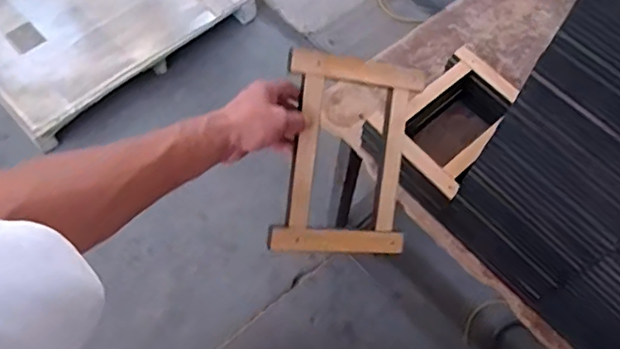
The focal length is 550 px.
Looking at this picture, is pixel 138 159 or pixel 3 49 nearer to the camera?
pixel 138 159

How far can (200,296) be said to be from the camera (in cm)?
151.7

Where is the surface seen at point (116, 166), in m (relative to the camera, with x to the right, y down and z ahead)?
(-0.160, -0.007, 0.453)

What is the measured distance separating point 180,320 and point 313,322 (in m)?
0.360

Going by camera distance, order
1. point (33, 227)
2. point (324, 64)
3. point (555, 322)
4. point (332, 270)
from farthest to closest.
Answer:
point (332, 270) → point (555, 322) → point (324, 64) → point (33, 227)

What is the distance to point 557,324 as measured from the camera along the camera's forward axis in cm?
90.3

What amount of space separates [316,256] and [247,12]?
3.202ft

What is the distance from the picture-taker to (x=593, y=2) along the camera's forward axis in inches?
17.07

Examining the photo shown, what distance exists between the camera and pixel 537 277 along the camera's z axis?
765 millimetres

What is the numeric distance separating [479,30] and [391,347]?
0.814 meters

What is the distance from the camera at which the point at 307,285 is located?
1.532 m

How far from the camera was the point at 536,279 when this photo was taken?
76.8 cm

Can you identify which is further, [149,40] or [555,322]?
[149,40]

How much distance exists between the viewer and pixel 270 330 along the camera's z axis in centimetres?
147.5

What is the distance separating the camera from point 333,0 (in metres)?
2.142

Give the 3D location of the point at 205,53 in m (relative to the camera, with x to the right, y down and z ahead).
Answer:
(-0.380, -0.440, 1.985)

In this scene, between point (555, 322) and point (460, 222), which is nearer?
point (460, 222)

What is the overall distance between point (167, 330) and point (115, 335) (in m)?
0.132

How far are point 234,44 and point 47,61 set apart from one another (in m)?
0.641

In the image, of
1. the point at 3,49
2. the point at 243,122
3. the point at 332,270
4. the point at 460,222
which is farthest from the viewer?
the point at 3,49

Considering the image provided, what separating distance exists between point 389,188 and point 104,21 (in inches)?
61.76

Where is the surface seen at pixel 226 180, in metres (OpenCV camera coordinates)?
(-0.251, 0.019, 1.634)

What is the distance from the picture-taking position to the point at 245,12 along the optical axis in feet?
6.583
